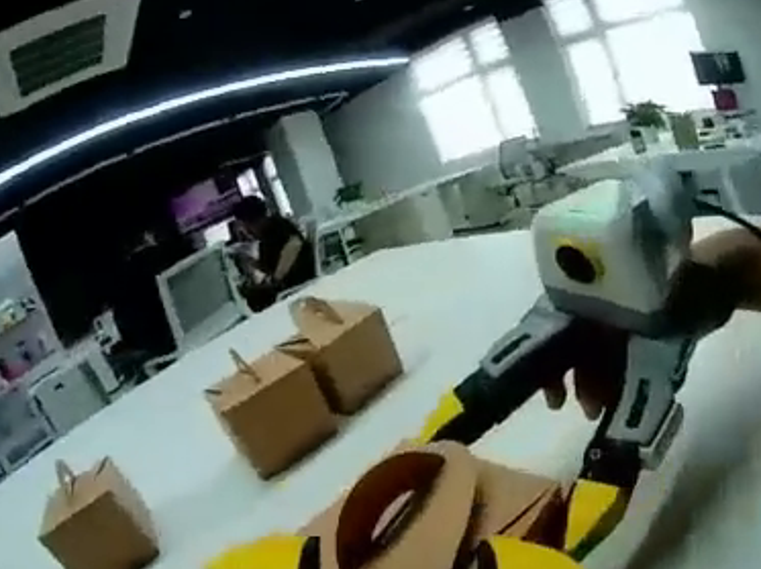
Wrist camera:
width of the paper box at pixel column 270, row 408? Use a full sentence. Side to side, the width of the paper box at pixel column 270, row 408 is about 0.101 m.
